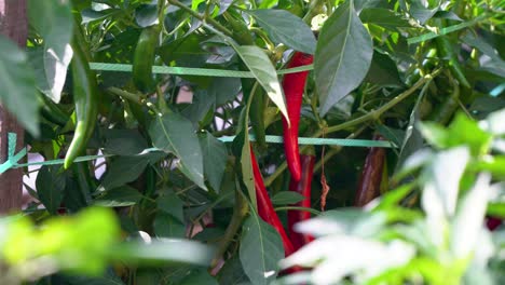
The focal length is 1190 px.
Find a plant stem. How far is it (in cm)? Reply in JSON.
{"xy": [359, 119], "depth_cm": 137.3}
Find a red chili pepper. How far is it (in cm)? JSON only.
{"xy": [294, 110], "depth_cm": 128.1}
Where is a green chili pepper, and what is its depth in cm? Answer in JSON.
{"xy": [82, 103], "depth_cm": 109.9}
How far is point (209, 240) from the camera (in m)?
1.323
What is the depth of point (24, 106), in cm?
75.6
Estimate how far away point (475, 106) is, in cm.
139.8
